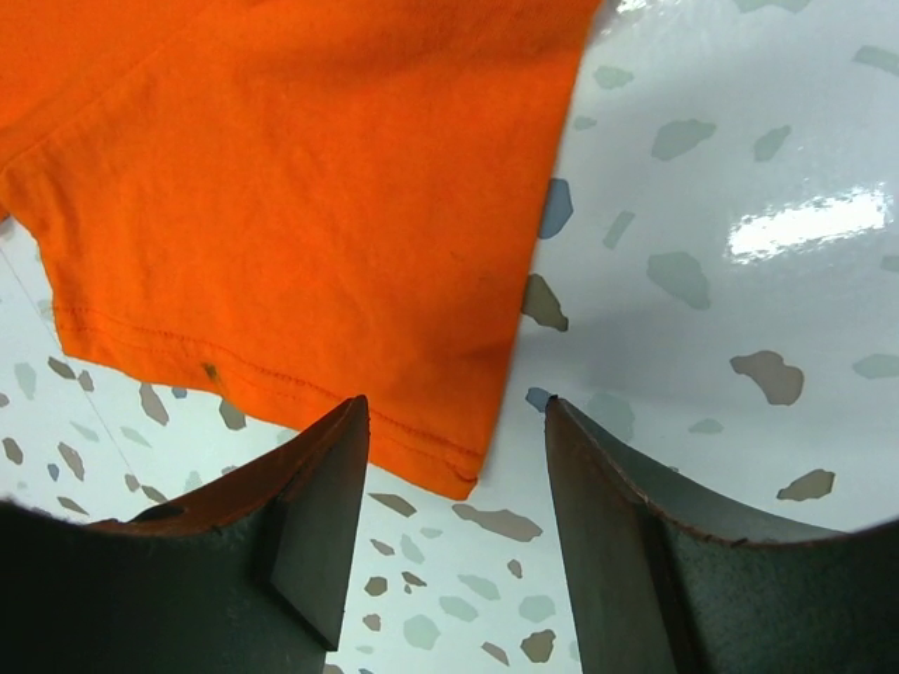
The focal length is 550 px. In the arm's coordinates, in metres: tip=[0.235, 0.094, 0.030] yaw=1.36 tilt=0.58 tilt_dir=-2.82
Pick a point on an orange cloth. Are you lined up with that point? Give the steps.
Orange cloth: at (278, 197)
Spot straight below the gripper: (478, 380)
Error right in the picture ≈ -0.061 m
Error up in the picture ≈ 0.052 m
Picture right, in the arm's axes = (cos(yaw), sin(yaw)) = (cos(1.36), sin(1.36)) = (0.209, 0.978)
Picture up, in the arm's axes = (-sin(yaw), cos(yaw)) = (-0.978, 0.209)
Move = error right × picture right + error up × picture up = -0.061 × (0.209, 0.978) + 0.052 × (-0.978, 0.209) = (-0.064, -0.049) m
New position = tip + move = (0.235, 0.094) + (-0.064, -0.049) = (0.171, 0.045) m
Length of the move = √((-0.064)² + (-0.049)²) = 0.081 m
Lined up (within 0.02 m)? 0.081 ≥ 0.02, so no
